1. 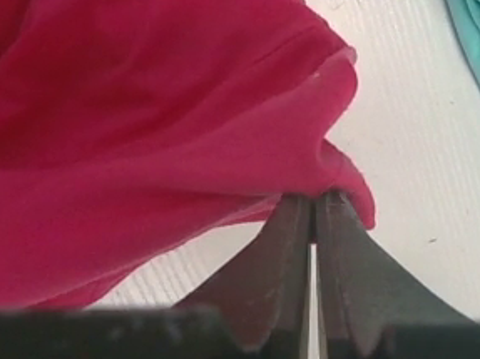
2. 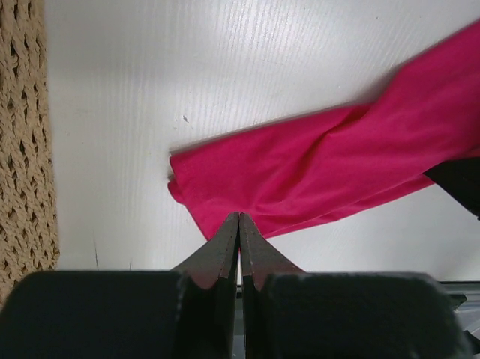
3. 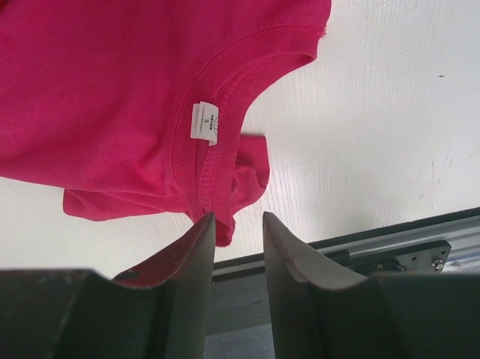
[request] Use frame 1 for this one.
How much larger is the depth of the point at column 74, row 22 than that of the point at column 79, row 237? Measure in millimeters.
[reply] 58mm farther.
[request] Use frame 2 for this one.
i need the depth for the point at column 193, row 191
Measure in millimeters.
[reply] The camera is 309mm from the point at column 193, row 191.
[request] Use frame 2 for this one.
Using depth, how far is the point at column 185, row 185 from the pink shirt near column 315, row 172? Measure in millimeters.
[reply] Around 138mm.
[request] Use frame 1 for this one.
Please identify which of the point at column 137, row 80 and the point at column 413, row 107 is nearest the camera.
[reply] The point at column 137, row 80, it seems.
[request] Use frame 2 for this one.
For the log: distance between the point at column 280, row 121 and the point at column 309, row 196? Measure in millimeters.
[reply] 99mm or so.
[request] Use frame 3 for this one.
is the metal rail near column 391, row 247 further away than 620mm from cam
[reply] no
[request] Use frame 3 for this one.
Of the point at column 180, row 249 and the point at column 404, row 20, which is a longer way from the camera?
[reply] The point at column 404, row 20 is deeper.
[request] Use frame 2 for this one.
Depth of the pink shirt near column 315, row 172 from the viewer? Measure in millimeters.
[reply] 317mm, roughly.
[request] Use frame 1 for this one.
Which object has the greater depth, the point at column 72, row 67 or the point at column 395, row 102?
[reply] The point at column 395, row 102 is further away.
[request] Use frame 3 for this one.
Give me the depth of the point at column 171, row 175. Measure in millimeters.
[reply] I'd estimate 245mm.
